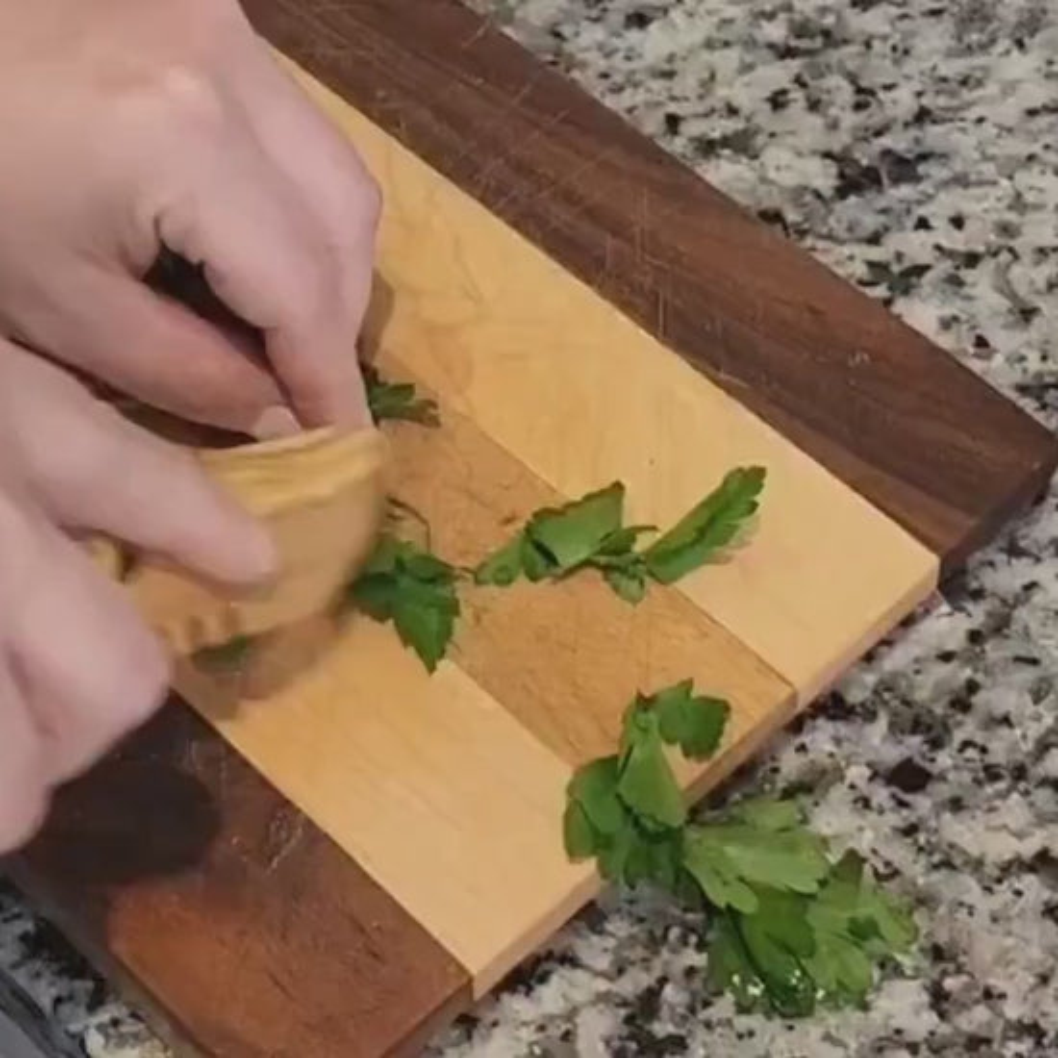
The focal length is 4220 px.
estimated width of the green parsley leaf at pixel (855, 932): 3 cm
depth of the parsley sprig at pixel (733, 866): 93 cm
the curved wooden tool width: 4 cm
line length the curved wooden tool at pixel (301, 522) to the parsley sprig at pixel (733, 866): 12 cm
